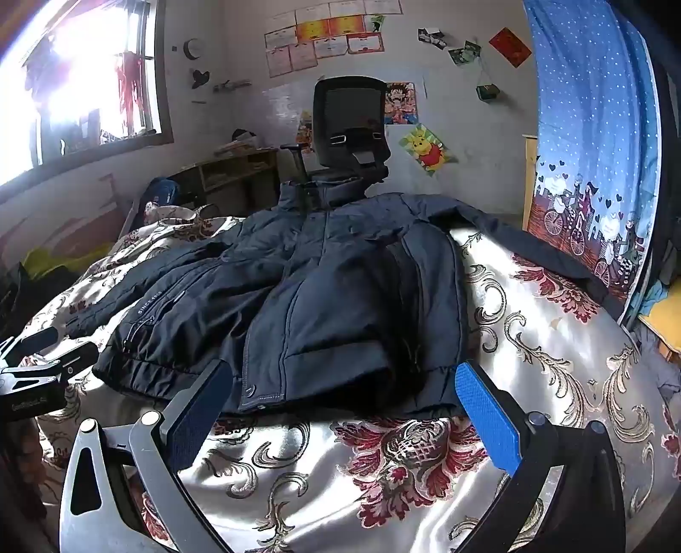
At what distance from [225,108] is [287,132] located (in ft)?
2.035

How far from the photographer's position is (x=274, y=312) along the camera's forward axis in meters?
0.276

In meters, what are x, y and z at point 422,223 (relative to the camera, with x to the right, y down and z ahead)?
(0.140, -0.111, 0.437)

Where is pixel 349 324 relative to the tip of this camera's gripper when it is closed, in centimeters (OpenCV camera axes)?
(0.4, -0.4, 9.6)

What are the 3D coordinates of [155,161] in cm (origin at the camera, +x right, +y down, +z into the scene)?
(-106.7, -71.8, 108.1)

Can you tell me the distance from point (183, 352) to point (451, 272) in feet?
1.110

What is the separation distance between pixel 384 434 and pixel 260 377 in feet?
0.404

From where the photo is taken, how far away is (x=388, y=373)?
0.657 feet

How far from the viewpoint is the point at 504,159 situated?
1.704 m

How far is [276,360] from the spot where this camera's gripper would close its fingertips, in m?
0.118

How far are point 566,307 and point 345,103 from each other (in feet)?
4.094

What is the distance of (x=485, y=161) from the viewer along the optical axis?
1753 mm

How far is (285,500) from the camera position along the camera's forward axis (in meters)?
0.158

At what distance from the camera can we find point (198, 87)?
4.243ft

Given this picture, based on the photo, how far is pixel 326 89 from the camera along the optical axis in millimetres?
937

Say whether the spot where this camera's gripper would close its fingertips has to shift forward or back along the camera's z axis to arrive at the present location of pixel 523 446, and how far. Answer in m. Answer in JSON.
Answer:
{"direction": "back", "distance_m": 0.077}

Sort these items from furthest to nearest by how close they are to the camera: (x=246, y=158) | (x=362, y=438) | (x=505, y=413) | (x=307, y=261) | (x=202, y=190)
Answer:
1. (x=246, y=158)
2. (x=202, y=190)
3. (x=307, y=261)
4. (x=362, y=438)
5. (x=505, y=413)

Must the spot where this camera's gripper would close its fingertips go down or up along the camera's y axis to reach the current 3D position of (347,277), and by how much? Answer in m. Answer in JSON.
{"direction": "up", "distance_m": 0.047}

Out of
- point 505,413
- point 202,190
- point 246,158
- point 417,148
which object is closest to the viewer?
point 505,413

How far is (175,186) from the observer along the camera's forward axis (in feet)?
3.034

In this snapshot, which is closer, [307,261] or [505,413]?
[505,413]

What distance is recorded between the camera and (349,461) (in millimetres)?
187

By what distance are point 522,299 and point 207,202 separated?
4.171 feet

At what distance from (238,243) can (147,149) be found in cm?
115.0

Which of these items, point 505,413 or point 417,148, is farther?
point 417,148

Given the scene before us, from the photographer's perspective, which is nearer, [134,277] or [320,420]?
[320,420]

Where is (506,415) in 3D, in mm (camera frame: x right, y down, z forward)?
(54, 42, 66)
